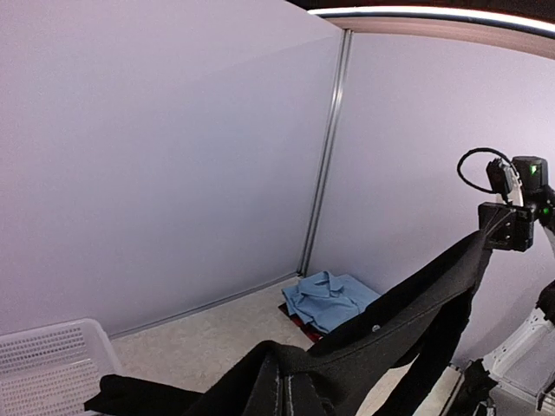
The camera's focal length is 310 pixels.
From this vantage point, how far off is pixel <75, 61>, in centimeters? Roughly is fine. About 45 cm.
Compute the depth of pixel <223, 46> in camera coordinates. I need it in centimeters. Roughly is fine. About 67 cm.
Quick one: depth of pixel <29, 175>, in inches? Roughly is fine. About 18 in.
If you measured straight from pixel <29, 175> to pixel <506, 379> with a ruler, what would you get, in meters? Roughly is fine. About 1.35 m.
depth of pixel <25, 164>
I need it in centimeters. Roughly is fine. About 45 cm.
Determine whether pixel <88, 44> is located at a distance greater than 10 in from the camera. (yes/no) Yes.
